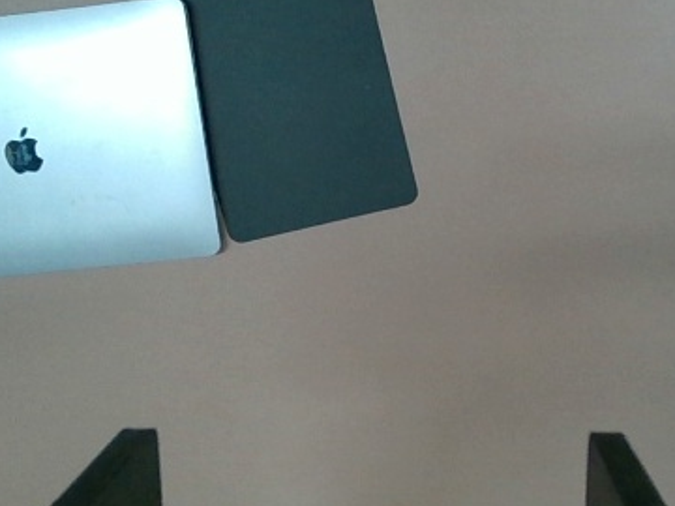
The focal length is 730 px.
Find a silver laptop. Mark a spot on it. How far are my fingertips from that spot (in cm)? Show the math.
Where the fingertips would meet: at (372, 470), depth ≈ 16.4 cm
Silver laptop: at (14, 145), depth ≈ 58.8 cm
Ahead = object depth - fingertip depth = 58.8 - 16.4 = 42.4 cm
Right of the fingertips ≈ -31.9 cm
Down from the fingertips ≈ -10.3 cm
Straight-line distance = sqrt(ahead^2 + right^2 + down^2) = sqrt(42.4^2 + (-31.9)^2 + (-10.3)^2) = 54.1 cm
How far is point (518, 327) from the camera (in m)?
0.626
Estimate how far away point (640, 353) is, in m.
0.631
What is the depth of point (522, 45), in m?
0.588
